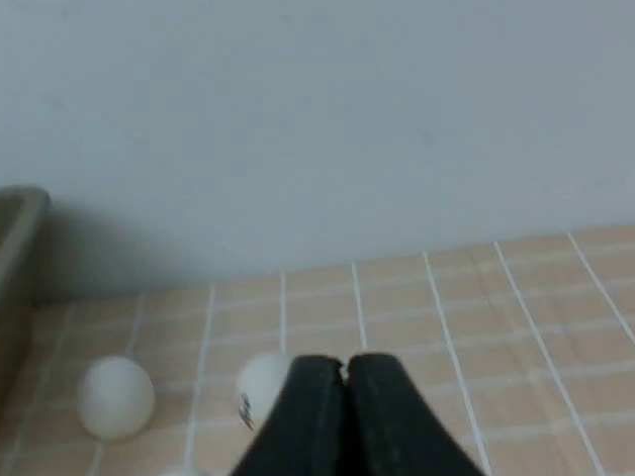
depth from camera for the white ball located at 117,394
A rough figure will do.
The camera is separated from the white ball located at 117,394 by 46 cm.
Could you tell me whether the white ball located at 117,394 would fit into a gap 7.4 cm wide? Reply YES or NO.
YES
